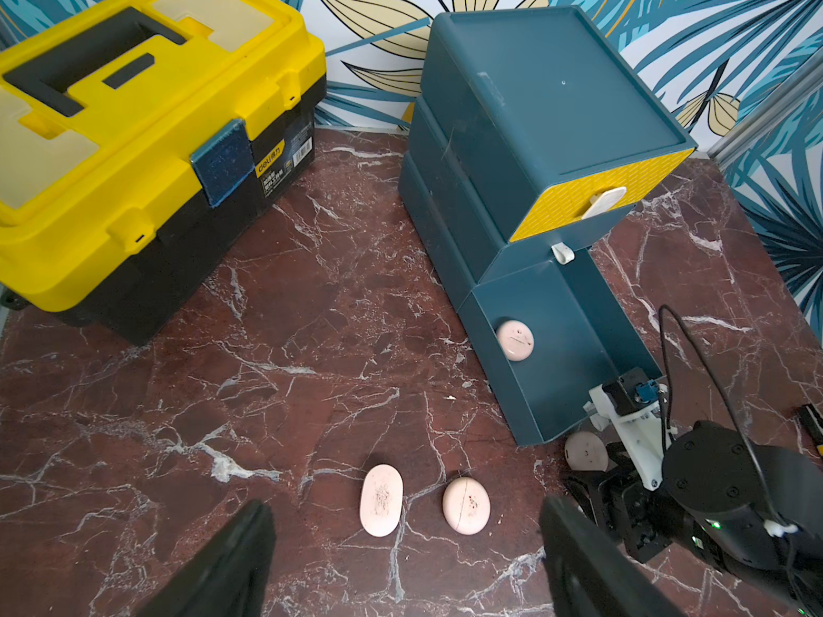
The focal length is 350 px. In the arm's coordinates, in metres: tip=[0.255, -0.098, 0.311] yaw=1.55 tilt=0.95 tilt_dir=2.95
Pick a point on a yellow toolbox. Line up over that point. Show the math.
Yellow toolbox: pixel (99, 156)
Where the gripper would land: (339, 503)
Error right in the picture ≈ -0.202 m
Error up in the picture ≈ 0.215 m
Picture right, in the arm's axes = (cos(yaw), sin(yaw)) = (cos(1.55), sin(1.55)) = (0.021, 1.000)
Picture up, in the arm's axes = (-sin(yaw), cos(yaw)) = (-1.000, 0.021)
Move = error right × picture right + error up × picture up = -0.202 × (0.021, 1.000) + 0.215 × (-1.000, 0.021) = (-0.219, -0.197) m
New position = tip + move = (0.255, -0.098) + (-0.219, -0.197) = (0.036, -0.295) m
Length of the move = √((-0.219)² + (-0.197)²) = 0.295 m
Lined up before the move (within 0.02 m)? 0.295 ≥ 0.02, so no
